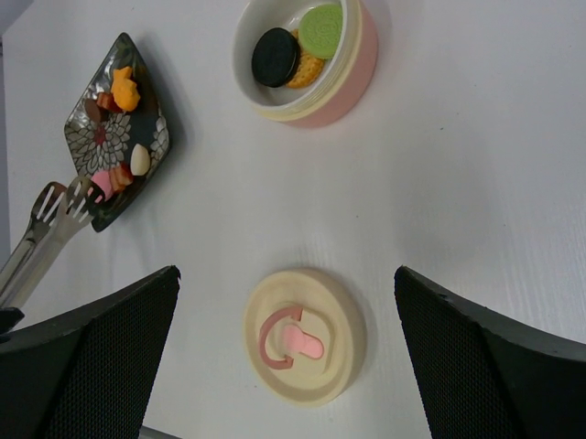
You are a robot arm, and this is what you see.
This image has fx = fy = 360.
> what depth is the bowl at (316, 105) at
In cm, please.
26.6 centimetres.
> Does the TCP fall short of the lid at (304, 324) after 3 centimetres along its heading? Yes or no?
Yes.
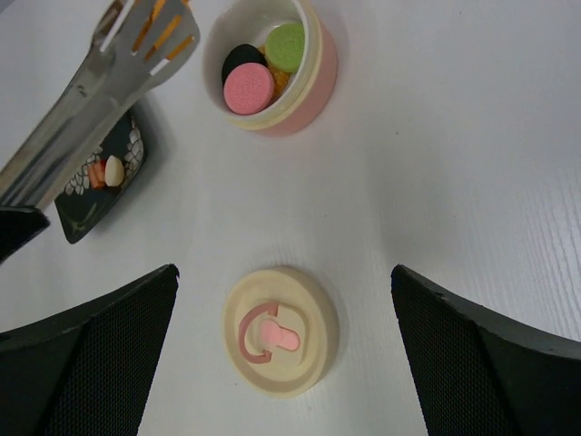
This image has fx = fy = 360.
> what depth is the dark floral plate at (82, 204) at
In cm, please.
47.8 centimetres.
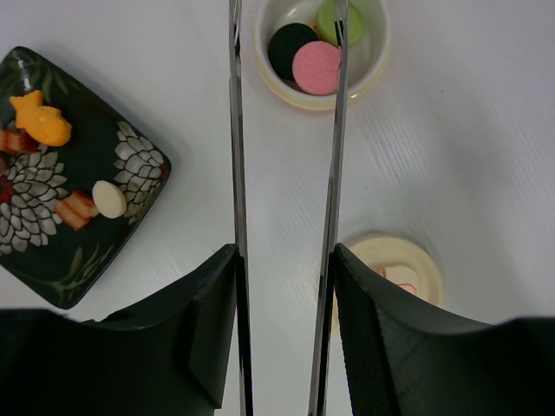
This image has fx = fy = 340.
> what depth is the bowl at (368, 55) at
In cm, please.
28.9 centimetres.
